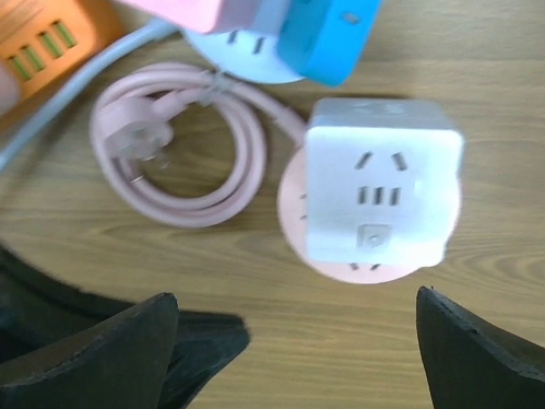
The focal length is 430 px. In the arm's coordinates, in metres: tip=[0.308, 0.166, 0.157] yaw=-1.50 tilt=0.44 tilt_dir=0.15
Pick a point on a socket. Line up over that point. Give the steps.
Socket: pixel (381, 156)
Where the gripper would land: (301, 247)
Error right in the picture ~ 0.031 m
Error up in the picture ~ 0.041 m
Picture right, in the arm's axes = (cos(yaw), sin(yaw)) = (cos(-1.50), sin(-1.50)) = (0.071, -0.997)
Picture up, in the arm's axes = (-sin(yaw), cos(yaw)) = (0.997, 0.071)
Move = error right * picture right + error up * picture up = 0.031 * (0.071, -0.997) + 0.041 * (0.997, 0.071) = (0.043, -0.028) m
Goal = tip + move = (0.308, 0.166) + (0.043, -0.028) = (0.351, 0.138) m
Distance to move = sqrt(0.043**2 + (-0.028)**2) = 0.051 m
Already lined up (within 0.02 m)? 0.051 >= 0.02, so no
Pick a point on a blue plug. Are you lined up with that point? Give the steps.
Blue plug: pixel (333, 12)
Where the gripper would land: (301, 247)
Error right in the picture ~ 0.012 m
Error up in the picture ~ 0.090 m
Picture right, in the arm's axes = (cos(yaw), sin(yaw)) = (cos(-1.50), sin(-1.50)) = (0.071, -0.997)
Picture up, in the arm's axes = (-sin(yaw), cos(yaw)) = (0.997, 0.071)
Move = error right * picture right + error up * picture up = 0.012 * (0.071, -0.997) + 0.090 * (0.997, 0.071) = (0.091, -0.006) m
Goal = tip + move = (0.308, 0.166) + (0.091, -0.006) = (0.399, 0.160) m
Distance to move = sqrt(0.091**2 + (-0.006)**2) = 0.091 m
Lined up (within 0.02 m)? 0.091 >= 0.02, so no
